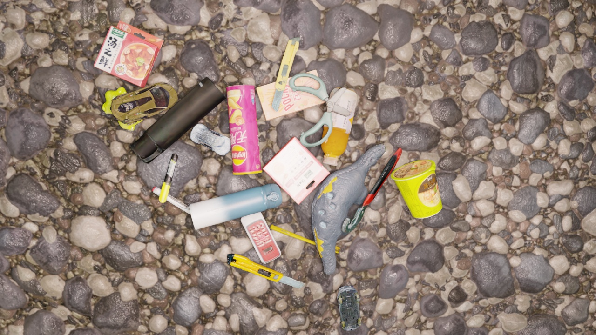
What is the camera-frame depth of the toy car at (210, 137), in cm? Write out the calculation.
Edges: (191, 129), (230, 149)
Physical size across the view ≈ 10.6 cm
Size in pixels = √((230 − 191)² + (149 − 129)²) = 44 px
Focal length ≈ 430 px
Distance from the camera = focal length × physical size / size in pixels = 430 × 10.6 / 44 = 103.6 cm
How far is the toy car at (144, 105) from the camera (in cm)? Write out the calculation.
Edges: (111, 113), (176, 93)
Physical size across the view ≈ 15.9 cm
Size in pixels = √((176 − 111)² + (113 − 93)²) = 68 px
Distance from the camera = focal length × physical size / size in pixels = 430 × 15.9 / 68 = 100.5 cm
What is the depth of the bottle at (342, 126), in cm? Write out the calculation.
Edges: (346, 88), (326, 164)
Physical size across the view ≈ 19.5 cm
Size in pixels = √((346 − 326)² + (164 − 88)²) = 79 px
Distance from the camera = focal length × physical size / size in pixels = 430 × 19.5 / 79 = 106.1 cm
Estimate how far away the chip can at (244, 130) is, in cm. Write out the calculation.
Edges: (240, 85), (247, 174)
Physical size across the view ≈ 21.5 cm
Size in pixels = √((247 − 240)² + (174 − 85)²) = 89 px
Distance from the camera = focal length × physical size / size in pixels = 430 × 21.5 / 89 = 103.9 cm
